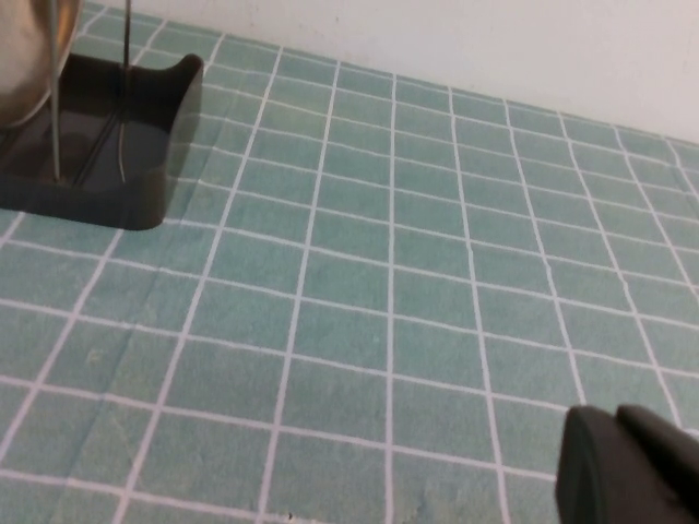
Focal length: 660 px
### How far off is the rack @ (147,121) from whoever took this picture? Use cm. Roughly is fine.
43cm from the camera.

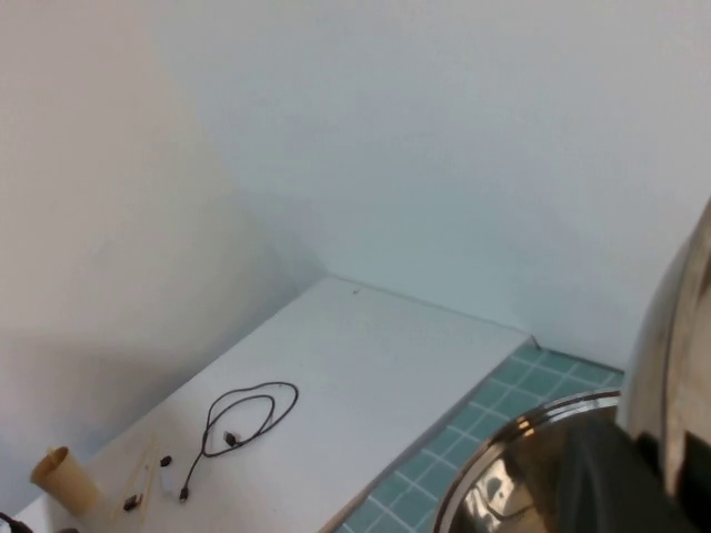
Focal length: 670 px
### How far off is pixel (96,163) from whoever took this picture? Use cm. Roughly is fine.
127cm from the camera.

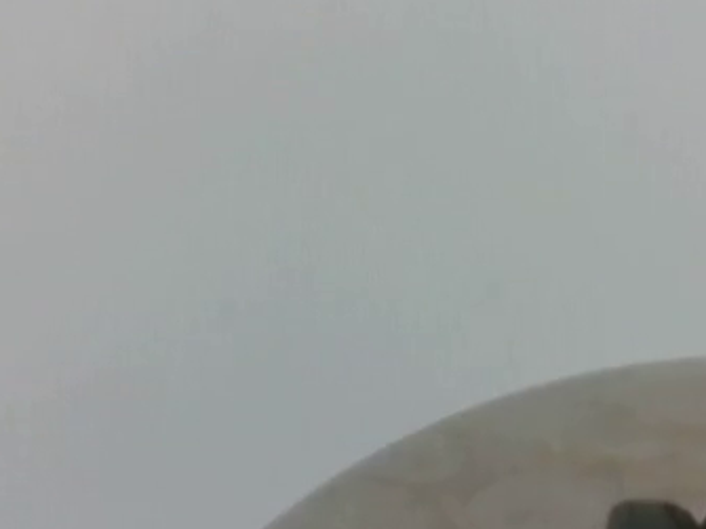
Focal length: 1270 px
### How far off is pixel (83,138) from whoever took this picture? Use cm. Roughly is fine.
36cm from the camera.

